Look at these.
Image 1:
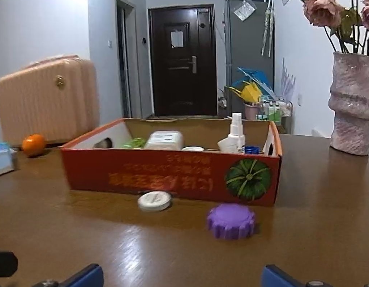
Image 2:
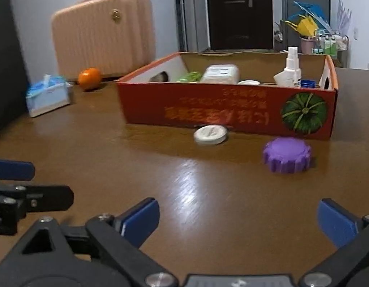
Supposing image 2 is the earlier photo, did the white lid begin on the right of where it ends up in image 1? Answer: yes
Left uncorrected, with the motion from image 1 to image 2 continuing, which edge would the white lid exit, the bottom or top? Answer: top
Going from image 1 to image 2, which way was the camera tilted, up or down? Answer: down
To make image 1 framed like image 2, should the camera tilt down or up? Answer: down
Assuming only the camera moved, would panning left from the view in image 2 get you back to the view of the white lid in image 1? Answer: no
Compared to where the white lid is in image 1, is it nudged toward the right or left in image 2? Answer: right
